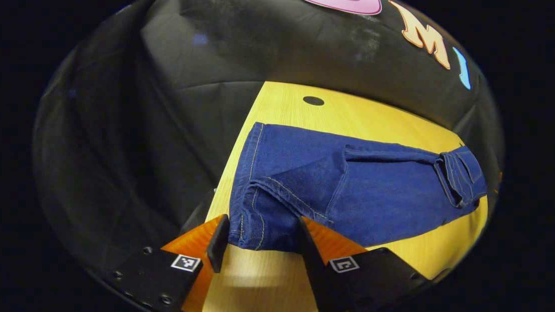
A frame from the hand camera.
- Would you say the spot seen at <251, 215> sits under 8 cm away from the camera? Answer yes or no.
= no
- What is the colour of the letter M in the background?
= The letter M is orange.
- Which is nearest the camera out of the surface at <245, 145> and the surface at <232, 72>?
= surface at <245, 145>
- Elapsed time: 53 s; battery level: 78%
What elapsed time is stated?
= 53 seconds
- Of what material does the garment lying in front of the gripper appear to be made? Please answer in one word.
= Denim
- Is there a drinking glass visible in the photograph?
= No, there is no drinking glass visible in the photograph.
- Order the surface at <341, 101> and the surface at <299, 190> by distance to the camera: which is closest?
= surface at <299, 190>
